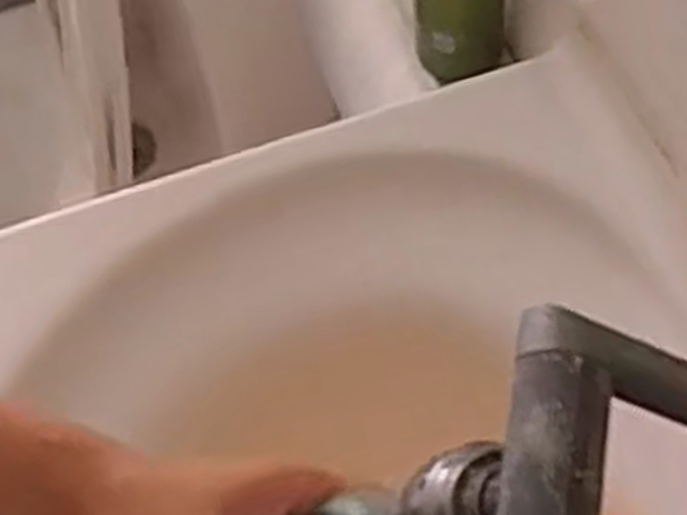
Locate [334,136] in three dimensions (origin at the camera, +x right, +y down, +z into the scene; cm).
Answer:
(-0.5, -7.2, 70.0)

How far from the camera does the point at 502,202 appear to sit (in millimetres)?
683

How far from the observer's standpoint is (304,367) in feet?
2.30

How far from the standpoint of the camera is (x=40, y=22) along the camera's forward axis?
144.9 centimetres

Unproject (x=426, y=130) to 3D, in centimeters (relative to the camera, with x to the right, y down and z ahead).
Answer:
(5.0, -7.6, 69.9)

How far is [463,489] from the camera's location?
1.065 ft

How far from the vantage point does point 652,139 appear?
0.67m

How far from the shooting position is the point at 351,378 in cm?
70.1

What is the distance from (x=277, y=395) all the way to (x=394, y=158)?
157 millimetres

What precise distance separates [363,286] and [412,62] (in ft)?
0.92

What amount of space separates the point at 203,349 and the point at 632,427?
0.26m

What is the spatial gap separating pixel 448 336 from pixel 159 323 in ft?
0.55

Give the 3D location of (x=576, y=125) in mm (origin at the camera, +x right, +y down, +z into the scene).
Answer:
(137, -77, 678)

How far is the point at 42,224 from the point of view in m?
0.69

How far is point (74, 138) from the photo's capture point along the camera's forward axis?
1.45m

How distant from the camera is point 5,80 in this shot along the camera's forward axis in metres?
1.46
